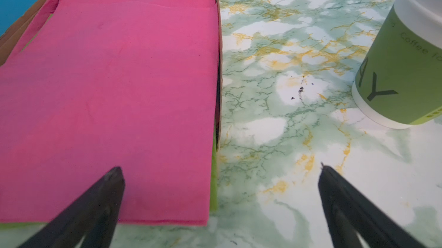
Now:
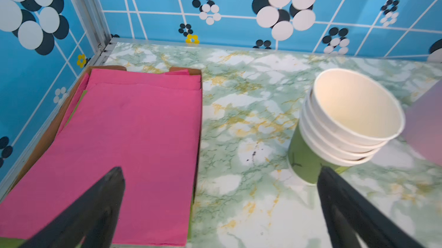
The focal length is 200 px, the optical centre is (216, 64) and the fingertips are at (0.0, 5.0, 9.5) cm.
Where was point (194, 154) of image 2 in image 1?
[213, 83]
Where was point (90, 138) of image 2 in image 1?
[50, 64]
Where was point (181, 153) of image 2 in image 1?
[193, 81]
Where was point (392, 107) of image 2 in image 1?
out of view
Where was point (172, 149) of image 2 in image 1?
[177, 75]
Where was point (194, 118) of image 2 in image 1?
[209, 39]
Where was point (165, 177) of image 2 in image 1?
[167, 112]
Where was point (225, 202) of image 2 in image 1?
[265, 155]
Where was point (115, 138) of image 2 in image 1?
[89, 64]
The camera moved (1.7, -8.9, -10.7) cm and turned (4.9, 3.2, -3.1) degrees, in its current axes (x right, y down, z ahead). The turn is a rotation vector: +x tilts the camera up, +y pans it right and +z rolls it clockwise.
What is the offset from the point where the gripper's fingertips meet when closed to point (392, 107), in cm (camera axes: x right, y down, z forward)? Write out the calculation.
In image 1: out of view, so can't triangulate
Estimated depth ≈ 21.5 cm
Right of the camera ≈ 19.0 cm
Down from the camera ≈ 4.4 cm
Offset = (right, down, depth) − fingertips = (19.0, 4.4, 21.5) − (0.0, 5.0, 9.5) = (19.0, -0.6, 12.0) cm
Between the fingers? no
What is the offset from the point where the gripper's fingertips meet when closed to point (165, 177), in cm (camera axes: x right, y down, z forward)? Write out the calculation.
In image 1: (167, 112)
Lens distortion: small, but non-square pixels can throw off triangulation
Estimated depth ≈ 24.7 cm
Right of the camera ≈ -6.4 cm
Down from the camera ≈ 13.2 cm
Offset = (right, down, depth) − fingertips = (-6.4, 13.2, 24.7) − (0.0, 5.0, 9.5) = (-6.4, 8.2, 15.2) cm
Between the fingers? no
